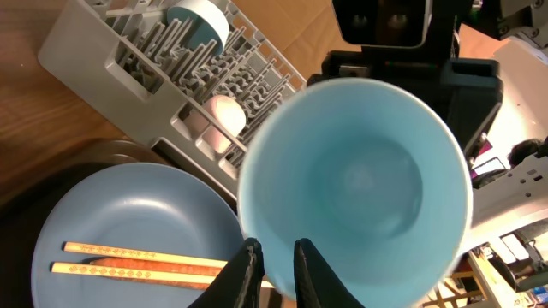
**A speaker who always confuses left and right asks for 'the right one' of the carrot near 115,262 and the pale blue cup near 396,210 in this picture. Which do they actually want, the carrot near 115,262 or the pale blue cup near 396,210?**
The carrot.

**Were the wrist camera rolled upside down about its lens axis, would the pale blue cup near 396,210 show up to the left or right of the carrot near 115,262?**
Left.

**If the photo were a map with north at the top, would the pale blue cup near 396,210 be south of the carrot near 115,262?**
No.

